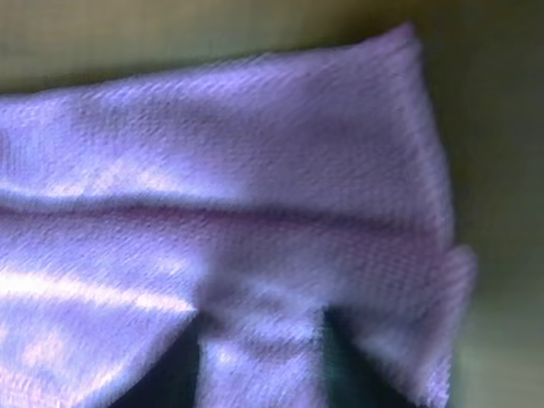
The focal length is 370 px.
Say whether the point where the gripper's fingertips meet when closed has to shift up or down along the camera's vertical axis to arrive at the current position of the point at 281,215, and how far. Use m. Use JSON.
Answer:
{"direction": "up", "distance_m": 0.032}

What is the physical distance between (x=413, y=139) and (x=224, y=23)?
0.147ft

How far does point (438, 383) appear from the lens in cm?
9.4

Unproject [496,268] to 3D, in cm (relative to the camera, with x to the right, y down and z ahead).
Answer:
(5.0, 1.4, 8.4)

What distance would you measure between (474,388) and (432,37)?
0.290 feet

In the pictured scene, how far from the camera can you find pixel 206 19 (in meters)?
0.076

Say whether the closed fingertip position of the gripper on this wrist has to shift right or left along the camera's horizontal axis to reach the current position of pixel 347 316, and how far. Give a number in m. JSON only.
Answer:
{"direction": "right", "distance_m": 0.022}

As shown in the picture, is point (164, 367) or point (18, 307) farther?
point (18, 307)

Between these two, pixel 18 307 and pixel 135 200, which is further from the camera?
pixel 18 307

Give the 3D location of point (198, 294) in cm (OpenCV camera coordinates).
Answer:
(-1.9, 2.4, 9.6)

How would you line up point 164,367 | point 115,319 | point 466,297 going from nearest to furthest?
1. point 164,367
2. point 466,297
3. point 115,319

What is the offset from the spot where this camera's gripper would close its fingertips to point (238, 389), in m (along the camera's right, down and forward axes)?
(-0.006, 0.019, 0.011)

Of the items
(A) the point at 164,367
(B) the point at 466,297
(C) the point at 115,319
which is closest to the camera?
(A) the point at 164,367

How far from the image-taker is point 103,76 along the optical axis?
8.7 centimetres

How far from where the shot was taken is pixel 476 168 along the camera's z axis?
0.076m

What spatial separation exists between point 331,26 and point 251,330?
0.244 ft

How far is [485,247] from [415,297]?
0.061 feet

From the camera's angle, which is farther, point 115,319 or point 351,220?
point 115,319

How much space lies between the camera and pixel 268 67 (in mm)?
74

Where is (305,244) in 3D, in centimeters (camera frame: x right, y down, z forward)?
(0.8, 0.9, 8.5)

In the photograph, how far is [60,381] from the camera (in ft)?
0.418

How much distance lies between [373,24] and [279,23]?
1.8 cm

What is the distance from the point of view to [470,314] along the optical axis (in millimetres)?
89

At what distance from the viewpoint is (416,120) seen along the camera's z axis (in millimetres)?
71

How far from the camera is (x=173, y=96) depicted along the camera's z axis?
0.080 meters

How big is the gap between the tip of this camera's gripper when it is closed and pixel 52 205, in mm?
67

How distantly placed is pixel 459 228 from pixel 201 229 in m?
0.059
